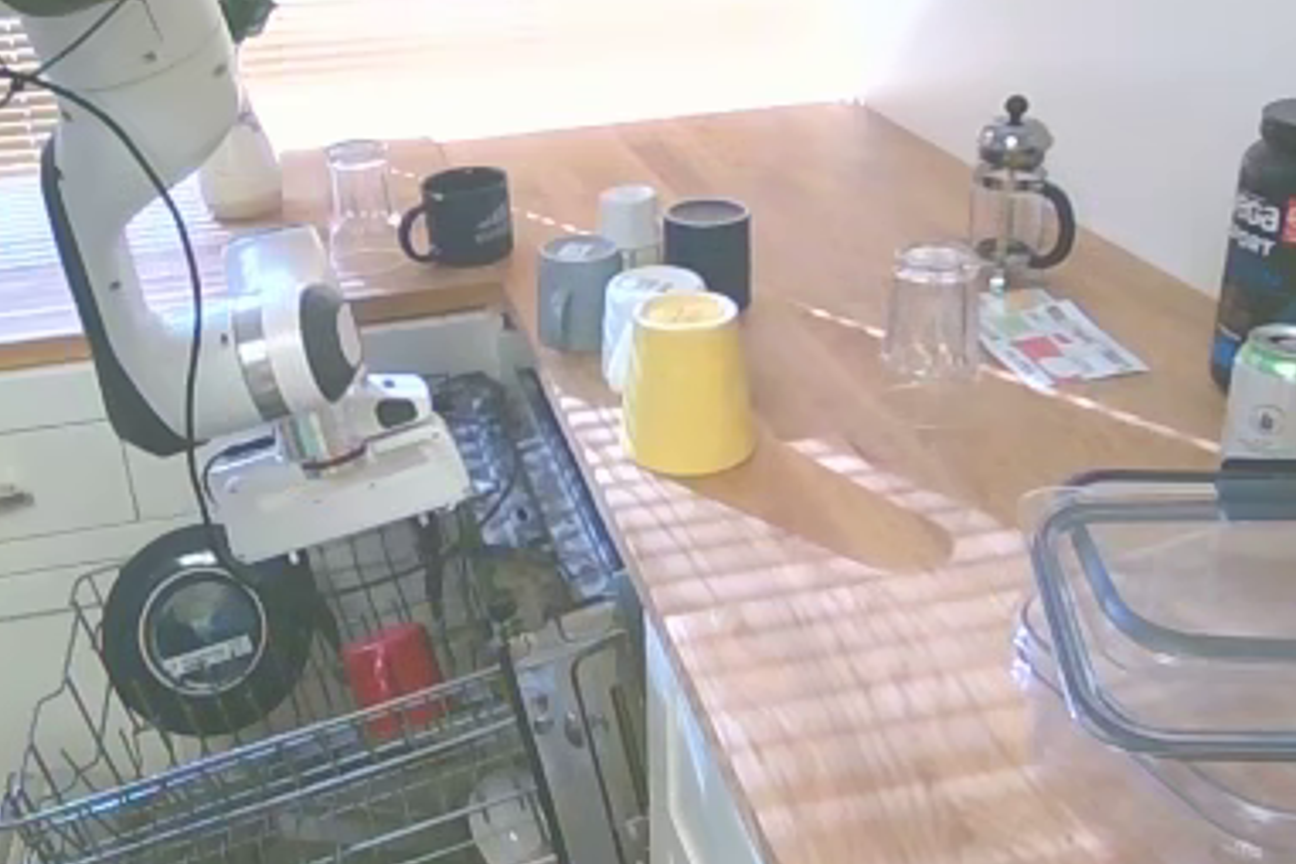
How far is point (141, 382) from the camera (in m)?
0.921
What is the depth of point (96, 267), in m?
0.865
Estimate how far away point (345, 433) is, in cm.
104.1
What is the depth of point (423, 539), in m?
1.100
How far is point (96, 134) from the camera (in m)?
0.791
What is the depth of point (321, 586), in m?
1.097
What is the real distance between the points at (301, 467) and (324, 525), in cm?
5.2
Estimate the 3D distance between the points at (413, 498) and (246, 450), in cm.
13.8
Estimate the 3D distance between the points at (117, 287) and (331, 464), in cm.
24.5
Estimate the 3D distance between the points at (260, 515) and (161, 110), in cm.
40.0
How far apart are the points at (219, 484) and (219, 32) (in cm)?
41.6
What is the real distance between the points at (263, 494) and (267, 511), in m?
0.014
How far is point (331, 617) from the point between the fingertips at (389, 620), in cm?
5.0
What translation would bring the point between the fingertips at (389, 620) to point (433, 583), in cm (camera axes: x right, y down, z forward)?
3.8, -3.4, -1.4
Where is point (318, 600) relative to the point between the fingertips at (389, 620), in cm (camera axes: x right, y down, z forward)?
-5.6, -2.2, -2.5
